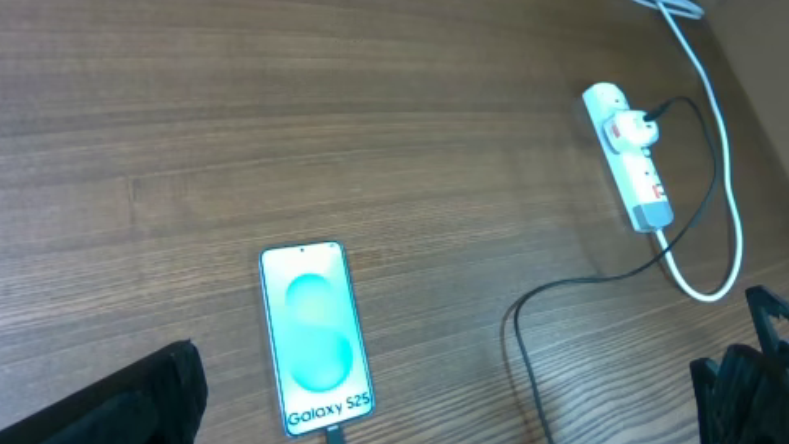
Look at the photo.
<question>Ignore everything else; how wide is the phone at (x=324, y=383)?</question>
<answer>71 millimeters</answer>
<question>Please tell me how long the phone at (x=324, y=383) is.</question>
<answer>142 millimeters</answer>
<question>what is distance of the phone at (x=324, y=383) to the camera</question>
<answer>410 millimeters</answer>
